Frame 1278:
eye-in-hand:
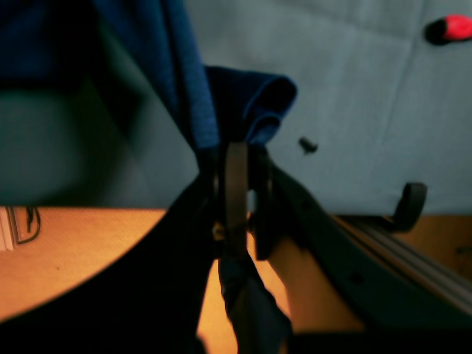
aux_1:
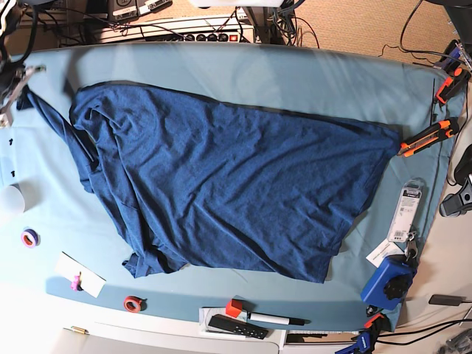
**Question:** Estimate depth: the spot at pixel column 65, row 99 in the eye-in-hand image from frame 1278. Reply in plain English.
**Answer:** The distance between the lens and the spot at pixel column 65, row 99 in the eye-in-hand image from frame 1278 is 175 mm.

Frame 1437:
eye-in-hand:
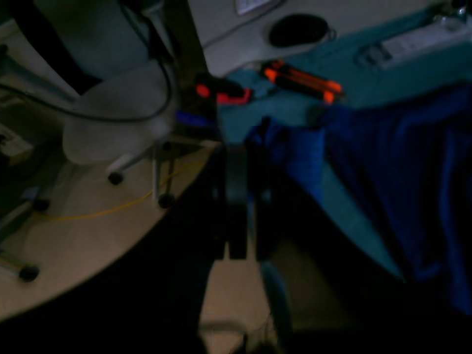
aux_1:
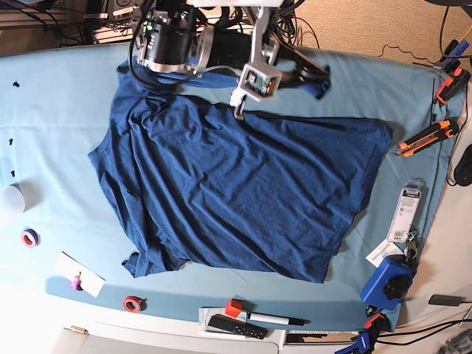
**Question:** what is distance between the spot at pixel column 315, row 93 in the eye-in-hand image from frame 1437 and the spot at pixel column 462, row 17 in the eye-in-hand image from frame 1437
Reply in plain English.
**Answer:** distance from the spot at pixel column 315, row 93 in the eye-in-hand image from frame 1437 to the spot at pixel column 462, row 17 in the eye-in-hand image from frame 1437 is roughly 286 mm

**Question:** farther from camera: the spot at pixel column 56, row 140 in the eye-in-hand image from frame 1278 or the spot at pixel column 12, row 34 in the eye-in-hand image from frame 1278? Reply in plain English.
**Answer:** Of the spot at pixel column 56, row 140 in the eye-in-hand image from frame 1278 and the spot at pixel column 12, row 34 in the eye-in-hand image from frame 1278, the more remote from the camera is the spot at pixel column 56, row 140 in the eye-in-hand image from frame 1278.

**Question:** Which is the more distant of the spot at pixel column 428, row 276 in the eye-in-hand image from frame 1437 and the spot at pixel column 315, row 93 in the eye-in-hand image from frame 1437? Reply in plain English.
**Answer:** Of the spot at pixel column 428, row 276 in the eye-in-hand image from frame 1437 and the spot at pixel column 315, row 93 in the eye-in-hand image from frame 1437, the camera is farther from the spot at pixel column 315, row 93 in the eye-in-hand image from frame 1437.

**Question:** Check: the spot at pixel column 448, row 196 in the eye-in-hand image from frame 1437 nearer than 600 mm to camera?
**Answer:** yes

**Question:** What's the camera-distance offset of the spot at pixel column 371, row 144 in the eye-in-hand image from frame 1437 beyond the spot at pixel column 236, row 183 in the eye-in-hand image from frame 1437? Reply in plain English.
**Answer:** The depth gap between the spot at pixel column 236, row 183 in the eye-in-hand image from frame 1437 and the farther spot at pixel column 371, row 144 in the eye-in-hand image from frame 1437 is 242 mm.

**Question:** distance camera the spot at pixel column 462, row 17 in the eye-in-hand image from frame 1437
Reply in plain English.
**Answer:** Judging by eye, the spot at pixel column 462, row 17 in the eye-in-hand image from frame 1437 is 427 mm from the camera.

